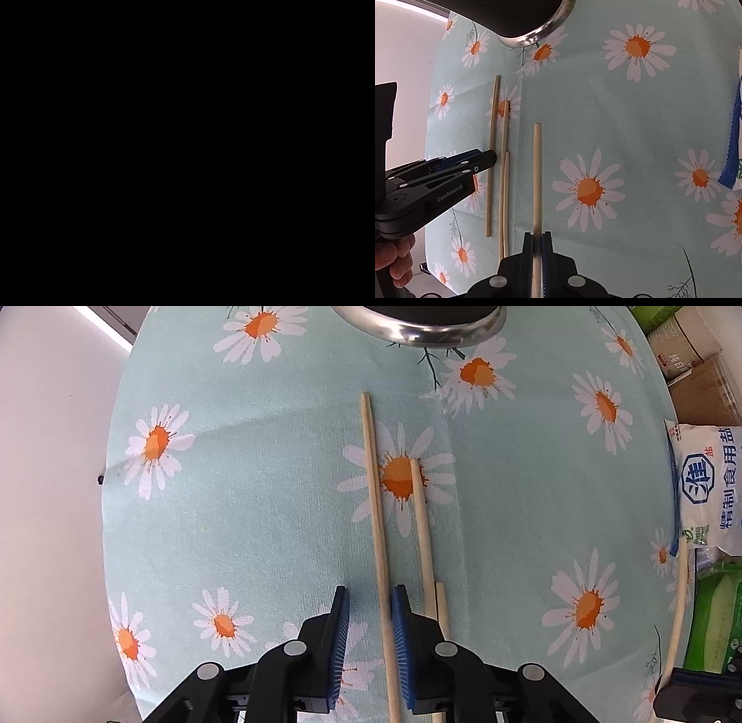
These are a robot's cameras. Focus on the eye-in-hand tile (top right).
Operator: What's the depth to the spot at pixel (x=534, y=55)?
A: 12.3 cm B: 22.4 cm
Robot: B
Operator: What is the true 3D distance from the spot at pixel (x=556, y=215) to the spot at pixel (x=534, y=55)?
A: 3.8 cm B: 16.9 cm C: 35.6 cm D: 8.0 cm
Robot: B
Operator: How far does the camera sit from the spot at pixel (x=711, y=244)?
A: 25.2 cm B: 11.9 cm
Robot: B
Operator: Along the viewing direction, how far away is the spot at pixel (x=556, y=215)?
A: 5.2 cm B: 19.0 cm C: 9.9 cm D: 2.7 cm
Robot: B
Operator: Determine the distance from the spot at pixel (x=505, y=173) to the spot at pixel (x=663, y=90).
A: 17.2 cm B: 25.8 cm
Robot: A
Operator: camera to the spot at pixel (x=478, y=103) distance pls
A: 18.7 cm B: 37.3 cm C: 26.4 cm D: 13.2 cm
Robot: C
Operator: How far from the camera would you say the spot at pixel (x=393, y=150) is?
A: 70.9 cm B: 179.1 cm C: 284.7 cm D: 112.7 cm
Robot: D
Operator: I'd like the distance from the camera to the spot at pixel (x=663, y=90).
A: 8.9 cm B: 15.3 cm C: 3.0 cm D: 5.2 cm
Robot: B
